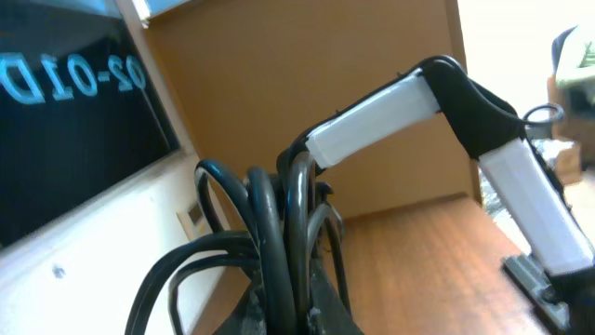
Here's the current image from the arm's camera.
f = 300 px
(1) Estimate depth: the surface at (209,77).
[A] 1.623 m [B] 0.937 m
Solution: B
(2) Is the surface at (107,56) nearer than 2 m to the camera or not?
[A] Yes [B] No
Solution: A
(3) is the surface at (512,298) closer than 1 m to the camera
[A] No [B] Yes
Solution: B
